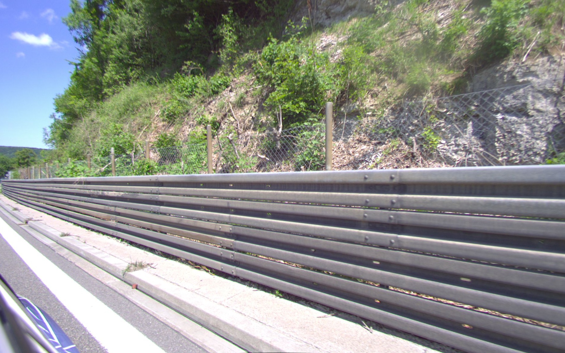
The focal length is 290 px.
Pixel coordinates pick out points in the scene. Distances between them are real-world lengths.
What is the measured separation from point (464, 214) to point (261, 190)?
1977 millimetres

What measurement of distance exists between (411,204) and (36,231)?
1036cm

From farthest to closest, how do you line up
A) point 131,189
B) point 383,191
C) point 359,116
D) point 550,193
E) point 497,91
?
point 359,116 → point 131,189 → point 497,91 → point 383,191 → point 550,193

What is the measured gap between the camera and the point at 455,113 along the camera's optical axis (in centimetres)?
492

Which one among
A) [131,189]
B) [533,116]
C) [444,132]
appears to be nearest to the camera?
[533,116]

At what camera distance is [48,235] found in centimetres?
759

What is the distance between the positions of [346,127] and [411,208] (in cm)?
451

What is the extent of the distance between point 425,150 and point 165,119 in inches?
423

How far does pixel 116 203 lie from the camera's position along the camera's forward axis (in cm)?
617

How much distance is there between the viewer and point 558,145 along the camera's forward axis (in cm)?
398

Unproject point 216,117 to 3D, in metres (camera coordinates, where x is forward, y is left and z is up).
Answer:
(10.05, 2.11, 1.94)

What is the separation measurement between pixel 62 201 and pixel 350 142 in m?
9.07

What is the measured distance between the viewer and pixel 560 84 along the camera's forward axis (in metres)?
4.03

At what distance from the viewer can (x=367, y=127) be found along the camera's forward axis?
20.6ft

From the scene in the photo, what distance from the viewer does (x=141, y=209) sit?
5304 mm

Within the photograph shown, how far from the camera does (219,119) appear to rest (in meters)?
9.92

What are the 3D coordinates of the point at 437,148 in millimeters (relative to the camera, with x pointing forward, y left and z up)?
(5034, -2727, 459)

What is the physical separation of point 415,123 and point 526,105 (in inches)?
63.9

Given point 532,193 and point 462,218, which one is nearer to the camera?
point 532,193

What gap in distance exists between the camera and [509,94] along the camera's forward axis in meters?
4.32

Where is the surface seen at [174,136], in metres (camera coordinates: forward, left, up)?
(11.65, 4.09, 1.50)

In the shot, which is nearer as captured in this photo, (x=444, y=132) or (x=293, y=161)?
(x=444, y=132)
